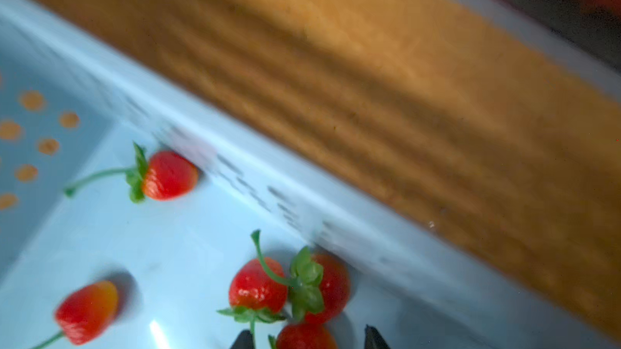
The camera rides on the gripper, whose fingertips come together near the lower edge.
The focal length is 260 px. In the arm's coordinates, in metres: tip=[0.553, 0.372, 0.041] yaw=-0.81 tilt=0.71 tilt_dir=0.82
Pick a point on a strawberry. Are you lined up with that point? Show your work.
Strawberry: at (162, 179)
Going straight down, the gripper lands at: (301, 338)
Error right in the image ≈ -0.064 m
Error up in the image ≈ 0.061 m
Image right, in the arm's axes = (cos(yaw), sin(yaw)) = (cos(-0.81), sin(-0.81)) = (0.689, -0.724)
Image up, in the arm's axes = (-sin(yaw), cos(yaw)) = (0.724, 0.689)
Move = error right × image right + error up × image up = -0.064 × (0.689, -0.724) + 0.061 × (0.724, 0.689) = (0.000, 0.088) m
New position = tip + move = (0.553, 0.372) + (0.000, 0.088) = (0.553, 0.460) m
Distance to move = √(0.000² + 0.088²) = 0.088 m
Lined up (within 0.02 m)? 0.088 ≥ 0.02, so no
